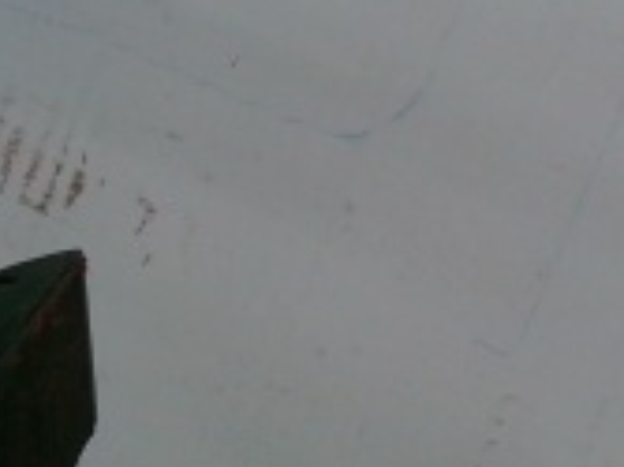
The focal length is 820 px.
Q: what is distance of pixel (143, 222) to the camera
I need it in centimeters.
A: 34.5cm
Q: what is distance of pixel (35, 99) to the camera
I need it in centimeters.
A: 36.0cm
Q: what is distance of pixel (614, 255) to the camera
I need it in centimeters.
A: 30.8cm
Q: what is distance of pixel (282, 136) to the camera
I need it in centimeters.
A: 33.7cm
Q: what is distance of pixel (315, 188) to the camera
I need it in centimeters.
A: 33.2cm
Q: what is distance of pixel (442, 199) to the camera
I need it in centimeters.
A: 32.2cm
